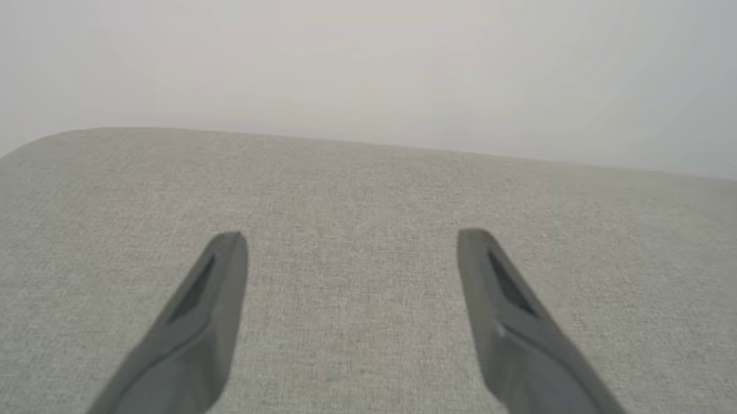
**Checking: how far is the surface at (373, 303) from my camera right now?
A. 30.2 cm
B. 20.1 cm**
A. 30.2 cm

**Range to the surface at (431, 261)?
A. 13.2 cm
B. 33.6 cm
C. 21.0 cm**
B. 33.6 cm

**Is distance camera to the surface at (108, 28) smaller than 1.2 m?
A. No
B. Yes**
B. Yes

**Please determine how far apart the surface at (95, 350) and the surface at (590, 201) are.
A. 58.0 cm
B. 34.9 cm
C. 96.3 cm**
B. 34.9 cm

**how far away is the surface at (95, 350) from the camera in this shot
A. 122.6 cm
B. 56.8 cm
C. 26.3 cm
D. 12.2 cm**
C. 26.3 cm

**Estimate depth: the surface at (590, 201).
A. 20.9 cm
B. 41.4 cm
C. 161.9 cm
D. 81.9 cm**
B. 41.4 cm

